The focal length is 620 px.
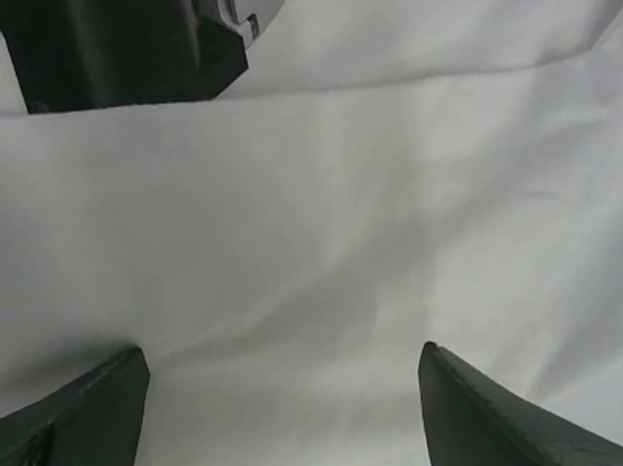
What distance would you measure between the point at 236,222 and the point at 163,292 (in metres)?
0.025

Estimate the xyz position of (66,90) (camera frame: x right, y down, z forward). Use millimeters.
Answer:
(-54, -31, 136)

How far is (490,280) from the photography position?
195 millimetres

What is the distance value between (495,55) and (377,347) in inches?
3.60

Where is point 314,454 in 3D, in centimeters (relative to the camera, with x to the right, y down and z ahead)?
(0.1, 6.5, 17.6)

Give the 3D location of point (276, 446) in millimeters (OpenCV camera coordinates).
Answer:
(-10, 61, 170)

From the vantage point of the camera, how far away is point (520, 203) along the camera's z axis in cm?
19.7

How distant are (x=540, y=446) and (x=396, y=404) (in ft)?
0.341

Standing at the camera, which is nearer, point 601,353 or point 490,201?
point 490,201

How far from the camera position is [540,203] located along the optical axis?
0.657 ft

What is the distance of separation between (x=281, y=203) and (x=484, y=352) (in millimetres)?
87

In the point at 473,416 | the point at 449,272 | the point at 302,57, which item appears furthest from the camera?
the point at 449,272

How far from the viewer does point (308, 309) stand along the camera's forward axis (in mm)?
168

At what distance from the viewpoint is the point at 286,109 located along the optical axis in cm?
15.9

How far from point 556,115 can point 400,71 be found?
0.194 ft

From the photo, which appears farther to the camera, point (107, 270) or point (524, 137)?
point (524, 137)

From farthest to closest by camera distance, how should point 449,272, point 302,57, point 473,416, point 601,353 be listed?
point 601,353 > point 449,272 > point 302,57 > point 473,416

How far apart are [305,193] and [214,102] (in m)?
0.033

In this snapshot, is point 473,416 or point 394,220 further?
point 394,220

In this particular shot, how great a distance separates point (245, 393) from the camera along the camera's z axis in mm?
163

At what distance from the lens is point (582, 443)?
0.087m

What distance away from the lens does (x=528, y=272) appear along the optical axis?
202 millimetres

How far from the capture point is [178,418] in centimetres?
15.6
